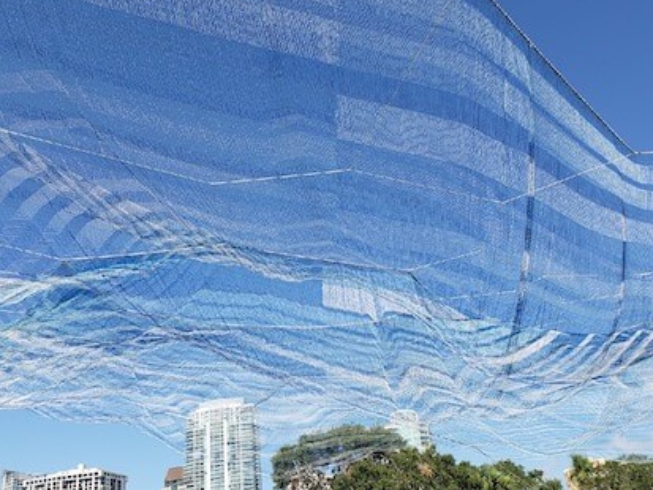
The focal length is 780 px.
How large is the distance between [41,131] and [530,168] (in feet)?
10.9

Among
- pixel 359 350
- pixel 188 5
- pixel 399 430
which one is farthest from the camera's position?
pixel 399 430

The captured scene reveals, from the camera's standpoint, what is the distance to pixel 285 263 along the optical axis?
724cm

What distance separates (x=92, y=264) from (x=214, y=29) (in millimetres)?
4157

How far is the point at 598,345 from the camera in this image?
27.8 ft

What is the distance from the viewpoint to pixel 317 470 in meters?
12.9

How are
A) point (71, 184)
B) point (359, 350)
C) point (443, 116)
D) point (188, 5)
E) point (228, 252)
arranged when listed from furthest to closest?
1. point (359, 350)
2. point (228, 252)
3. point (71, 184)
4. point (443, 116)
5. point (188, 5)

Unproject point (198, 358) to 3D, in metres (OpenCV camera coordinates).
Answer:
(-1.71, 1.51, 10.44)

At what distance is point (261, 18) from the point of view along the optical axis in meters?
4.17

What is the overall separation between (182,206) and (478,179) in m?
2.26

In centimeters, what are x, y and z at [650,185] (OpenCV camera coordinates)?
(251, -46, 618)

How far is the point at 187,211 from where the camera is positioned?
6150 millimetres

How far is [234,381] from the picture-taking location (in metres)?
11.0

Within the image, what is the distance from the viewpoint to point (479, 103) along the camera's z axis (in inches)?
192

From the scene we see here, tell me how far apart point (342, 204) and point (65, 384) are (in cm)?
713

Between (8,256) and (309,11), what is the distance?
4.47 meters

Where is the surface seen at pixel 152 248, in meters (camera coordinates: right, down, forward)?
(-1.65, 0.04, 7.36)

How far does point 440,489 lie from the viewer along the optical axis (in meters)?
44.0

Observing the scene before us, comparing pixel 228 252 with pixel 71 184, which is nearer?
pixel 71 184

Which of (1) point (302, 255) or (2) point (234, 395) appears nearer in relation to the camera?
(1) point (302, 255)

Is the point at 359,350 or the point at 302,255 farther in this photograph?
the point at 359,350

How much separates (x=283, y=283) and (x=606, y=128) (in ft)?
11.7

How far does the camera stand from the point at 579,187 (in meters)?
5.82
